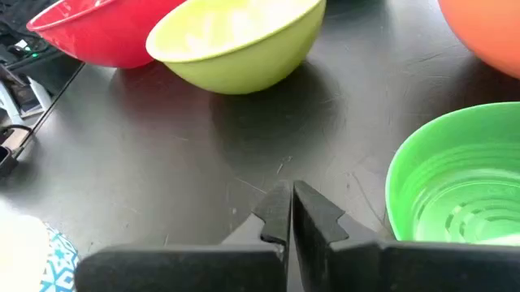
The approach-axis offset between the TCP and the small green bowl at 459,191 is 0.025 m.
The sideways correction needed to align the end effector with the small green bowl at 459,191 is 0.095 m to the right.
